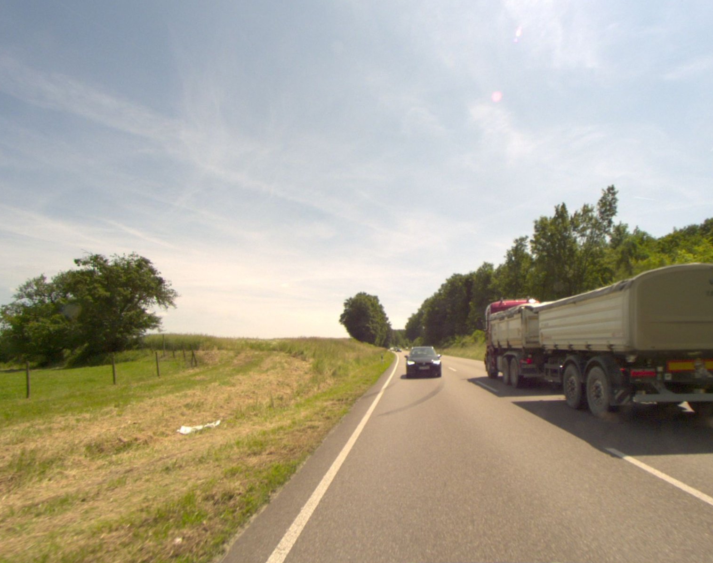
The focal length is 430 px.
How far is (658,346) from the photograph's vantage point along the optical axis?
18.5 ft

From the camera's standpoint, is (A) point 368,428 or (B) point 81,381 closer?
(A) point 368,428

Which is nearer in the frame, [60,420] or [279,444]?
[279,444]

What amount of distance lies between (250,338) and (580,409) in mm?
39319

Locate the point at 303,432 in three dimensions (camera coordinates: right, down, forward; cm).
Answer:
(-96, 285, 792)

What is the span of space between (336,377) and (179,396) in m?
9.40

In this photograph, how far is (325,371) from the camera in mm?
26327

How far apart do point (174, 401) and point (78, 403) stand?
8.40 feet

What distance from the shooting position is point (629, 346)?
249 inches

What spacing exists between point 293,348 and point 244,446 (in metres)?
24.8

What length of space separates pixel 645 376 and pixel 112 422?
12.3 meters

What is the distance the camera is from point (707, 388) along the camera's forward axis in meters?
5.11

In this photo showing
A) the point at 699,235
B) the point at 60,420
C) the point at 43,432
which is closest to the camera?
the point at 43,432

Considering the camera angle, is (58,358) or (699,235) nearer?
(58,358)

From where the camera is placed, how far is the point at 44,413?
12278 millimetres

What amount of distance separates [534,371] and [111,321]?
40796 millimetres

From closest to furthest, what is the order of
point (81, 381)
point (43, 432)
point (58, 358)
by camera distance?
point (43, 432)
point (81, 381)
point (58, 358)

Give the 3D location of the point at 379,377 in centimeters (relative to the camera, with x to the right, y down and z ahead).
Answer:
(130, 493, 2145)

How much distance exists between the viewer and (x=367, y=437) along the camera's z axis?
7.71 m

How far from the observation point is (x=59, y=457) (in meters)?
8.12

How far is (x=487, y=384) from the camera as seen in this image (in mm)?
16247

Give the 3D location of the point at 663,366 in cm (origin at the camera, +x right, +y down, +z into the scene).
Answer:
(490, 132, 609)

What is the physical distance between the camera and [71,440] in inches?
389
